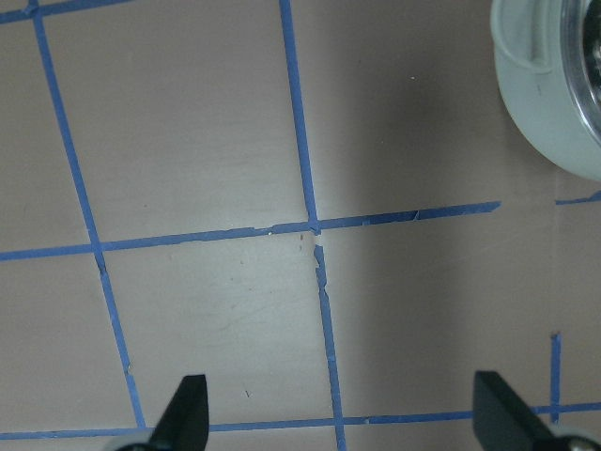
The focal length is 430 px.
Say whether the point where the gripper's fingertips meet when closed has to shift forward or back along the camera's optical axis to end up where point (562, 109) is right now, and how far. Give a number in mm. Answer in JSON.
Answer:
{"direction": "forward", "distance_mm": 135}

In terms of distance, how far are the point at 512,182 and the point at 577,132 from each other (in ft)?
0.42

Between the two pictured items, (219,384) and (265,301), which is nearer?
(265,301)

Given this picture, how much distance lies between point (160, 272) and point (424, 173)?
300 millimetres

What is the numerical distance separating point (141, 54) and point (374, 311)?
351 millimetres

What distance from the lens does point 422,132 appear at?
1.371 feet

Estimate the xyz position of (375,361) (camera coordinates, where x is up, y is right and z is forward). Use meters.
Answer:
(-0.152, 0.079, 0.485)

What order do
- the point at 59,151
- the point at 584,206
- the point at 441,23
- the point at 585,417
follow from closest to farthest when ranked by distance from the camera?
the point at 441,23, the point at 584,206, the point at 59,151, the point at 585,417

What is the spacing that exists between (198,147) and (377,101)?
0.18 metres

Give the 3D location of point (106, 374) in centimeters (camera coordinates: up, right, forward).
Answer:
(-17.9, -23.6, 51.8)

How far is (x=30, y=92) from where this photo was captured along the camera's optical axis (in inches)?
17.20

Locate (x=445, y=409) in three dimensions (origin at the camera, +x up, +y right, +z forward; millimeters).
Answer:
(-210, 160, 493)

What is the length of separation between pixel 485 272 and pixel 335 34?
0.918ft

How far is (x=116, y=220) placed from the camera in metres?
0.47

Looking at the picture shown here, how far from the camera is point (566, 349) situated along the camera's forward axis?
46.3cm

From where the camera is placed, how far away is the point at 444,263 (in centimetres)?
44.9

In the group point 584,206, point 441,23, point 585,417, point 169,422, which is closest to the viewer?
point 169,422

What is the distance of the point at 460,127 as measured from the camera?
414 millimetres

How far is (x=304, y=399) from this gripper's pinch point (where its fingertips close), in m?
0.37

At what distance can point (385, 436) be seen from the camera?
508mm

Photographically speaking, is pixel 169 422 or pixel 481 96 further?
pixel 481 96

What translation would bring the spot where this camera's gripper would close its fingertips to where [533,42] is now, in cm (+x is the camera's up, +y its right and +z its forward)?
(18.1, 14.3, 13.2)

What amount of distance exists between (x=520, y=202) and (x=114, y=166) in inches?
16.25

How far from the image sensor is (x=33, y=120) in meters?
0.44

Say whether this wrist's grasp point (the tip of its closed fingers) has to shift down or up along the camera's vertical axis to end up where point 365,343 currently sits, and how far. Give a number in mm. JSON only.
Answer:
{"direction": "down", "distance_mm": 73}

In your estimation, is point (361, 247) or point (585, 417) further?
point (585, 417)

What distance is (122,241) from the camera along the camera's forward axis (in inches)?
18.55
